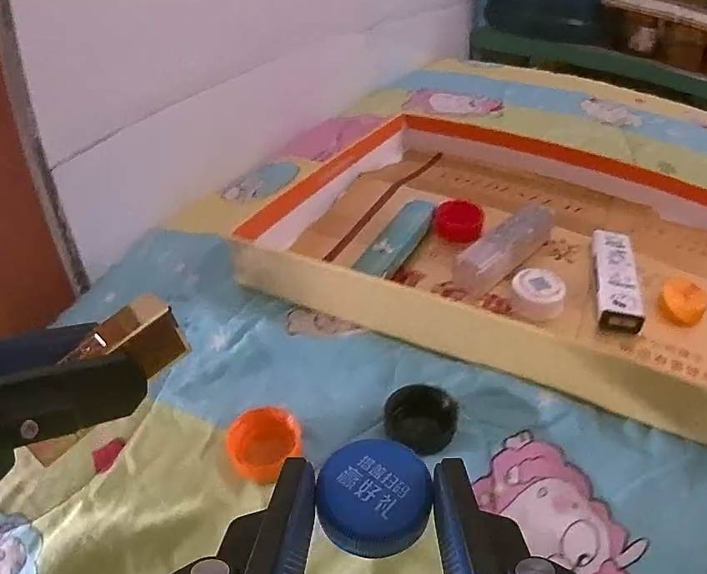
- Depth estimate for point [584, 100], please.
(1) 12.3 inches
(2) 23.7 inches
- (2)
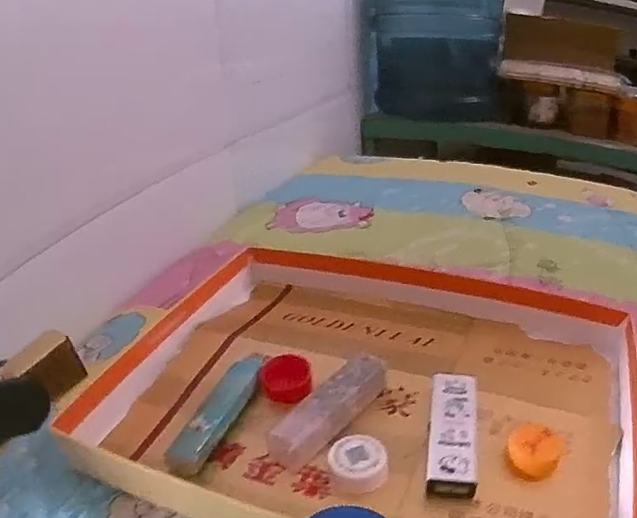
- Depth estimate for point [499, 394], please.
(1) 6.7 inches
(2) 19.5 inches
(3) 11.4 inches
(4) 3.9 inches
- (3)
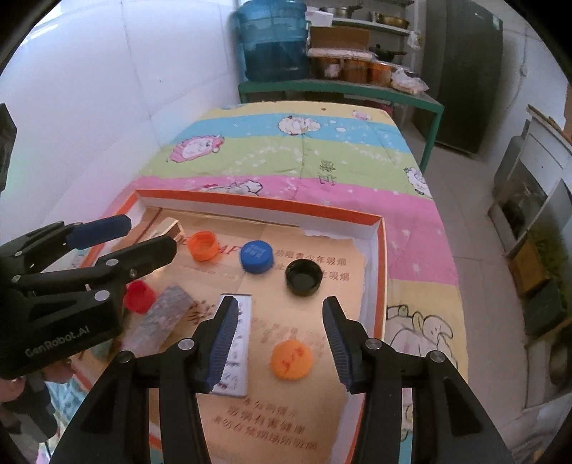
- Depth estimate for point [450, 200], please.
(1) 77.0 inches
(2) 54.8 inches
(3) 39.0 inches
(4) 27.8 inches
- (3)
